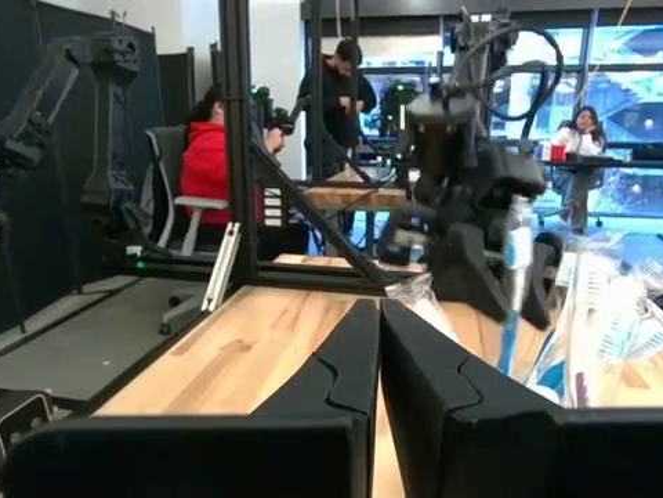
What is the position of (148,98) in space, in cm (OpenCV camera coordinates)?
(-135.4, -111.0, 334.3)

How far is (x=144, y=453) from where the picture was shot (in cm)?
3.6

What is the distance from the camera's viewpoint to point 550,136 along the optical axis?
3832mm

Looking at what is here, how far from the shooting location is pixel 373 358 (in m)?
0.074

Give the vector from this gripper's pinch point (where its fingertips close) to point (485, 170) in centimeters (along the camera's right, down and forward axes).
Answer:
(11.6, -8.3, 26.6)

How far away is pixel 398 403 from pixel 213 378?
437mm

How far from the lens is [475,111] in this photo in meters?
0.388

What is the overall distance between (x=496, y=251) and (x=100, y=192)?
2.184 feet

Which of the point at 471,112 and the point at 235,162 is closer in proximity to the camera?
the point at 471,112

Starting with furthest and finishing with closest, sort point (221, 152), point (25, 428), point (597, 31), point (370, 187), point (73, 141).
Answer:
1. point (597, 31)
2. point (73, 141)
3. point (221, 152)
4. point (370, 187)
5. point (25, 428)

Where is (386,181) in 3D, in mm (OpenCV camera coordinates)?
(220, -270, 1808)

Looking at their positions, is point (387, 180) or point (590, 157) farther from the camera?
point (590, 157)

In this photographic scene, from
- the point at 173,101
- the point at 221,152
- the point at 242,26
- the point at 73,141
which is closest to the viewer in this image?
the point at 242,26

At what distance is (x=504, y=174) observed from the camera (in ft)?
1.162

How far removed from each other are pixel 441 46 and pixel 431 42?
0.099 meters

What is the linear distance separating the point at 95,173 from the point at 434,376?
826 mm

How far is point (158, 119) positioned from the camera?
347.5cm

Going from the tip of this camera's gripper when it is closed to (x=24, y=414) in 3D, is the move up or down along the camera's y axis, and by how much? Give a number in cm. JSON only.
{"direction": "down", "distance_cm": 11.2}

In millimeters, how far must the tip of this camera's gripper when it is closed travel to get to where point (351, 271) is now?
647

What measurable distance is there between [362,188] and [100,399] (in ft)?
4.591

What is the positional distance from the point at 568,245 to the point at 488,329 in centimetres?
24.9

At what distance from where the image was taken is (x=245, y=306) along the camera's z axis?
0.672 m

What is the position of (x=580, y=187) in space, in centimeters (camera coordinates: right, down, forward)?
(215.6, -53.1, 380.9)

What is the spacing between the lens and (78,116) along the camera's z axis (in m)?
2.787

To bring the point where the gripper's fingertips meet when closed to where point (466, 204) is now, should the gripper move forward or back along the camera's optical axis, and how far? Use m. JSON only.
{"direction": "forward", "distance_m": 0.272}

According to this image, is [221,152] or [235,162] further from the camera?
[221,152]

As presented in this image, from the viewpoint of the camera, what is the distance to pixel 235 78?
66.6 centimetres
